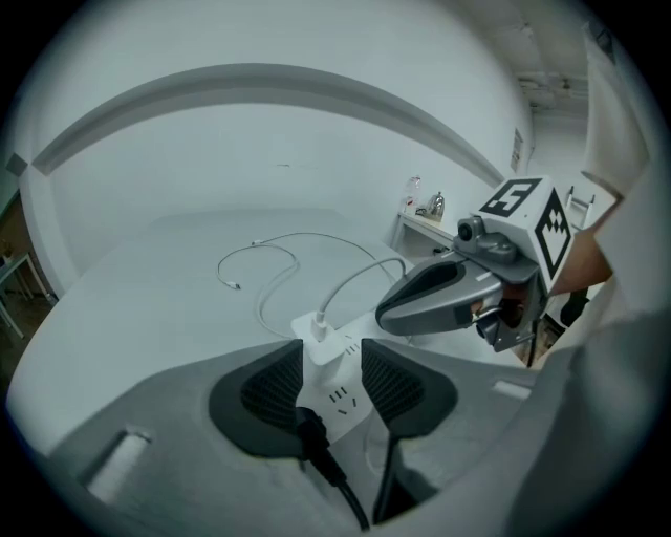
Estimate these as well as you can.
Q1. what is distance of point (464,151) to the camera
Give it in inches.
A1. 40.5

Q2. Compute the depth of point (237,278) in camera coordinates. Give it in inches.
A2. 11.1

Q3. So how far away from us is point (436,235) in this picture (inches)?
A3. 34.4

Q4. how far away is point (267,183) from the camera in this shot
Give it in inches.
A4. 31.7

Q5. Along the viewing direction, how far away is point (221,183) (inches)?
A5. 28.1

